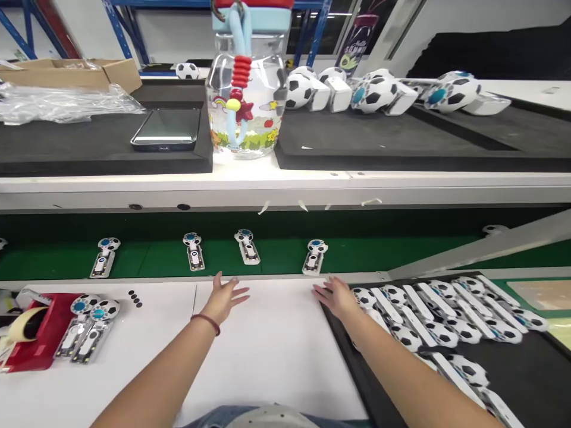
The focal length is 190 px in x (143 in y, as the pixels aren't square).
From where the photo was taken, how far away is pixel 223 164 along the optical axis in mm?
220

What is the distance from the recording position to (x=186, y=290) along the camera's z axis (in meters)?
0.52

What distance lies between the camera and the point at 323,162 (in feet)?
0.78

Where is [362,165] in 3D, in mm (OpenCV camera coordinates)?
(85, -75, 250)

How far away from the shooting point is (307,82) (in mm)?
343

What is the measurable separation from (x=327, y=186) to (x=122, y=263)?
0.72m

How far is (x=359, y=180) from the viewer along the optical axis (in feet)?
0.81

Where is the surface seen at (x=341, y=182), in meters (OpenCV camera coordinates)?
(0.060, -0.049, 0.239)

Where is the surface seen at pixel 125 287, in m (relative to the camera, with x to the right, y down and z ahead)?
(-0.494, 0.308, 0.480)

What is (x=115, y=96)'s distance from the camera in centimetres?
25.6

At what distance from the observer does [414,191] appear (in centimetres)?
30.3

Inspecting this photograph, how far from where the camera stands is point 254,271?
634mm

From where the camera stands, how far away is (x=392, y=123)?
0.37 meters
